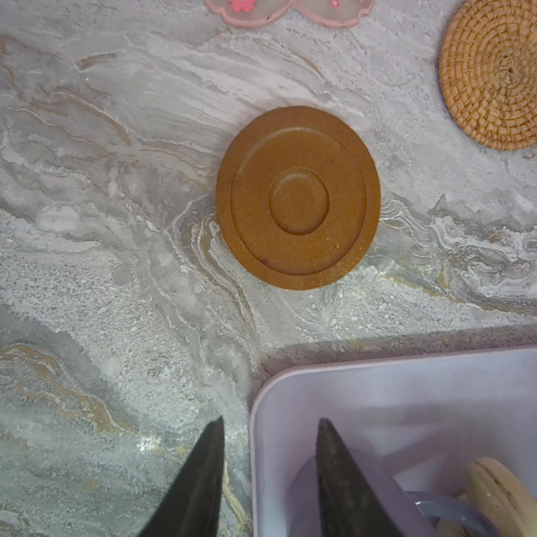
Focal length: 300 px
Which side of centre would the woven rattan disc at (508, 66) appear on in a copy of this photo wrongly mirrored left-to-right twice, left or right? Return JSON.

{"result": "right"}

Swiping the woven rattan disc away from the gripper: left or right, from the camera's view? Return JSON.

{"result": "right"}

